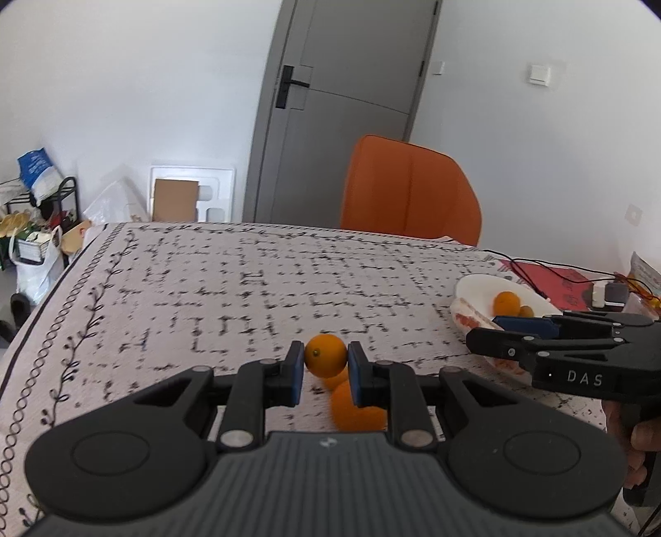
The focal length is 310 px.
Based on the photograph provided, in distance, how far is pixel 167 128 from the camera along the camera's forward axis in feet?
4.229

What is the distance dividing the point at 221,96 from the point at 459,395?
1.638 meters

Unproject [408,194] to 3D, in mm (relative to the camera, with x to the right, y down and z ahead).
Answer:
(227, -228, 826)

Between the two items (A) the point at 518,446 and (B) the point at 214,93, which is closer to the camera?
(A) the point at 518,446

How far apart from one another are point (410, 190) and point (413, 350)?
2.110 ft

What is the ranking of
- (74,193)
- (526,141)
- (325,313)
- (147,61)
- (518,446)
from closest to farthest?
(518,446)
(325,313)
(526,141)
(147,61)
(74,193)

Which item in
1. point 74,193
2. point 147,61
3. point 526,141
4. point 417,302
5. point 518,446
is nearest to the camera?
point 518,446

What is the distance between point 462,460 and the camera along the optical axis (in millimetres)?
50

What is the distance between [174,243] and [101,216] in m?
1.249

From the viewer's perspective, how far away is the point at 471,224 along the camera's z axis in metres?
0.840

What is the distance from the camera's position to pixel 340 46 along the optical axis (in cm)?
128.6

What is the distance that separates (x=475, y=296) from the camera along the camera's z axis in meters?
0.361

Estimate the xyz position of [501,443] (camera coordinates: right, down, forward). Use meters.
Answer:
(0.038, 0.037, 0.052)

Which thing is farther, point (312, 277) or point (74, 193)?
point (74, 193)

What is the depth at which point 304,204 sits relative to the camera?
1.711 m

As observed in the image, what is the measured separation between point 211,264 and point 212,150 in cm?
135.0

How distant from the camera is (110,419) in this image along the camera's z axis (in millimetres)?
55

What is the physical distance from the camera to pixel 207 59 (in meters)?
1.160

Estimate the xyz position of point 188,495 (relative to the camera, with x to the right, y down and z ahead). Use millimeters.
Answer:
(-25, 39, 40)

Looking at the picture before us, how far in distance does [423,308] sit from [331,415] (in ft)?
0.648

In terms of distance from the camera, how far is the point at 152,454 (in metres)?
0.048

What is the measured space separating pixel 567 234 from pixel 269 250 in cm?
96.8

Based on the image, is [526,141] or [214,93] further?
[214,93]
